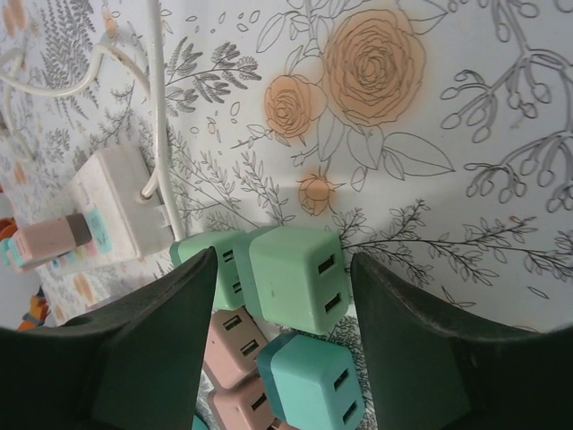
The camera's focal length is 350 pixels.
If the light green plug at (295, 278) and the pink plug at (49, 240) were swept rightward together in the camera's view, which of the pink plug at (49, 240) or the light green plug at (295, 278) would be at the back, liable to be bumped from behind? the pink plug
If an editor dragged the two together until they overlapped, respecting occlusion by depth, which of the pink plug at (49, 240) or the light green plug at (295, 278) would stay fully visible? the light green plug
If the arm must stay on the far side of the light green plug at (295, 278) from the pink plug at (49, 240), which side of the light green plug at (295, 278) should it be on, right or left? right
